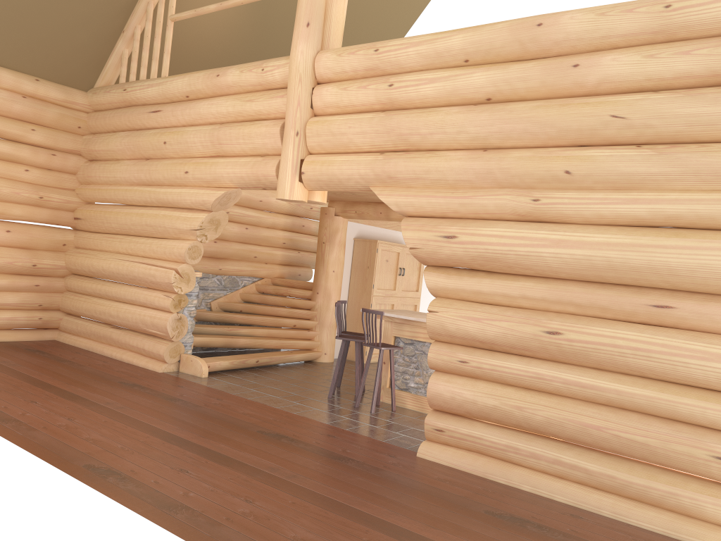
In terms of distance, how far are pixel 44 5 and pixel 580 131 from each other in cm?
836

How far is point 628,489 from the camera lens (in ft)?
17.1

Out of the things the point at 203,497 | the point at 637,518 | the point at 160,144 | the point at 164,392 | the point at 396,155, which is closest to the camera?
the point at 203,497

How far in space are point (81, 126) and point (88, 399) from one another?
5737mm

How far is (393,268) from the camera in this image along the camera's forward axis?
499 inches

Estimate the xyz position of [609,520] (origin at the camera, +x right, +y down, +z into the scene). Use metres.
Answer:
(2.05, 2.06, 5.14)

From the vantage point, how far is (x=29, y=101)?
10.2 m

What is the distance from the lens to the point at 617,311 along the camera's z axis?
17.9ft

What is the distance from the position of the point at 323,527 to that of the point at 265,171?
4.91 m

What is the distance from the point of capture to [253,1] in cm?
880

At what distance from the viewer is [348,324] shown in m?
12.4

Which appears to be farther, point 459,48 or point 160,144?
point 160,144

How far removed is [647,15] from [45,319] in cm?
1005

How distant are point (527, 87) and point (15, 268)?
28.2 ft

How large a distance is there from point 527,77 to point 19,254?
8565 millimetres

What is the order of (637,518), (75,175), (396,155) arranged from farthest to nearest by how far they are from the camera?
1. (75,175)
2. (396,155)
3. (637,518)

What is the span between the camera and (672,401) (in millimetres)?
5065

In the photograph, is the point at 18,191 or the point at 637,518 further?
the point at 18,191

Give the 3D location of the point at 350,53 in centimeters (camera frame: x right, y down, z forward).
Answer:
(-11, -256, 739)

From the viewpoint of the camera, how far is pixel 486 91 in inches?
251

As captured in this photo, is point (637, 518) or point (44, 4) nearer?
point (637, 518)

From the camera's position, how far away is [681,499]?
16.3 feet

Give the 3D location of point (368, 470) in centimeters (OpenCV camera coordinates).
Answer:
(7, 184, 577)
